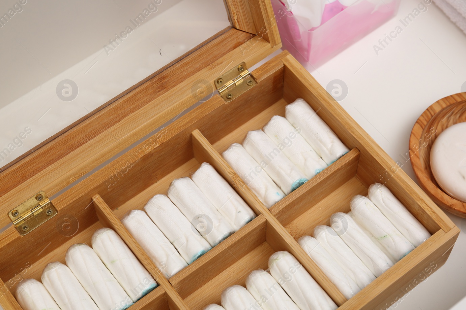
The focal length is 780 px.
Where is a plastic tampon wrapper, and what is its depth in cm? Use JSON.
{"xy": [97, 280], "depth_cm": 44.9}
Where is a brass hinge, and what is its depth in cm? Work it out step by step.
Location: (32, 213)
Endpoints: (14, 225), (51, 201)
Apparent span = √((51 − 14)² + (225 − 201)²) = 44 px
Actual span ≈ 2.5 cm
Distance = focal length × actual span ÷ apparent span = 780 × 2.5 ÷ 44 = 44.3 cm
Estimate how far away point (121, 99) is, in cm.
47.0
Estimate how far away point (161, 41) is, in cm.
47.7
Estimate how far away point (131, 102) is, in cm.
46.9
